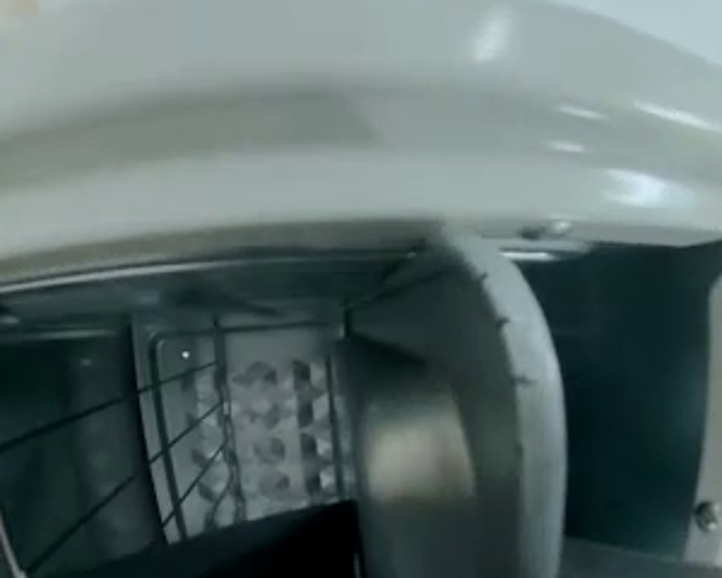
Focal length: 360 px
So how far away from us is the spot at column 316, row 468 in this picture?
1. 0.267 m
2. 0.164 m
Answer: 1.
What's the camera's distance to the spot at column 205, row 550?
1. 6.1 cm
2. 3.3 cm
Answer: 1.
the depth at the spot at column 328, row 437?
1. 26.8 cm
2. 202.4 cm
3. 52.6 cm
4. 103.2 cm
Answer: 1.
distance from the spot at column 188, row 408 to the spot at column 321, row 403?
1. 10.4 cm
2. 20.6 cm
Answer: 1.
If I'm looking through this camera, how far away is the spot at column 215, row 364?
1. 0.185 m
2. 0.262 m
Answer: 2.
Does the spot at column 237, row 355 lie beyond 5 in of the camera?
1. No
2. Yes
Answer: 2.
